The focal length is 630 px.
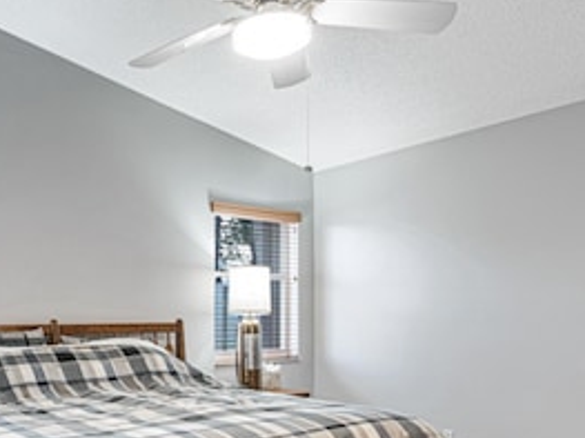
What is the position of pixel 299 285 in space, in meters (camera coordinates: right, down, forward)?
(0.03, 0.62, 5.85)

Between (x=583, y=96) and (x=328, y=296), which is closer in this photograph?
(x=583, y=96)

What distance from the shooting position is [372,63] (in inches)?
169

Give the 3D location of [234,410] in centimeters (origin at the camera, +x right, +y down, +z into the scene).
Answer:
(-27, 90, 290)

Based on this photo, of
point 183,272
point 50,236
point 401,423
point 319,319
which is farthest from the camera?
point 319,319

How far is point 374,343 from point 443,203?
4.06 feet

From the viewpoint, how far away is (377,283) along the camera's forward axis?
5.48m

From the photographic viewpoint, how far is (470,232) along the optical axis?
16.3ft

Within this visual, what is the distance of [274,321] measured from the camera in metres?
5.72

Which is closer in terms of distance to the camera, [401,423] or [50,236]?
[401,423]

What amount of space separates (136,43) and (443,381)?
10.7 ft

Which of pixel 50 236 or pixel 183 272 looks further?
pixel 183 272

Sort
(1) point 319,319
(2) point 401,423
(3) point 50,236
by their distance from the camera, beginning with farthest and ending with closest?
(1) point 319,319 → (3) point 50,236 → (2) point 401,423

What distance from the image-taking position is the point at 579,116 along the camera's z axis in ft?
15.0

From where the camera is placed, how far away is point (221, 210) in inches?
208

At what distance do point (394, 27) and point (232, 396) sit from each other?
1.99 metres

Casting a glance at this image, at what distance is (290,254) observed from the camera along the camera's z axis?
589cm

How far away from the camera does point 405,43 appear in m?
4.08

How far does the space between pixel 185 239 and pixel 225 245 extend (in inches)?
18.2

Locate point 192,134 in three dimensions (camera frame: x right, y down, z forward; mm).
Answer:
(-832, -668, 5202)

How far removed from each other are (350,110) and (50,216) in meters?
2.27

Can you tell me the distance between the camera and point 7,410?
2.83 metres

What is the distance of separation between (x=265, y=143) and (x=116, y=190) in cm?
149
